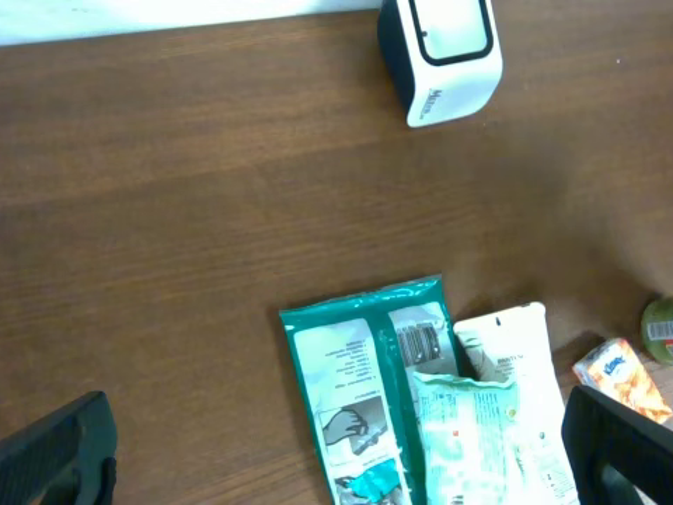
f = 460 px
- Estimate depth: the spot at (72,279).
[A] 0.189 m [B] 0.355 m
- B
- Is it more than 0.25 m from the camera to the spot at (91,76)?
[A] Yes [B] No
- A
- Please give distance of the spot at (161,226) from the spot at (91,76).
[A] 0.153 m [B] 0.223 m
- A
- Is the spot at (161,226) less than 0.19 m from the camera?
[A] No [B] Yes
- A
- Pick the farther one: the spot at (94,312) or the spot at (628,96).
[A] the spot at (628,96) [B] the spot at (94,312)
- A
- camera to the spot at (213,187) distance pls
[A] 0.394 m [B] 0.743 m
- A
